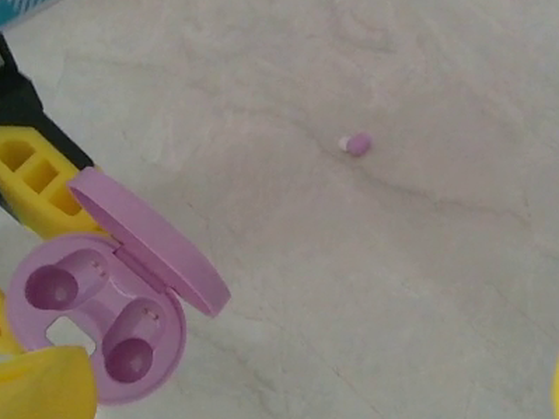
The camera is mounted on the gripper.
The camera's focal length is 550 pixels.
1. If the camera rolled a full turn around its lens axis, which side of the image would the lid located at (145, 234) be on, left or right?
left
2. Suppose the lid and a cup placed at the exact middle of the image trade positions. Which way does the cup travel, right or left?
left
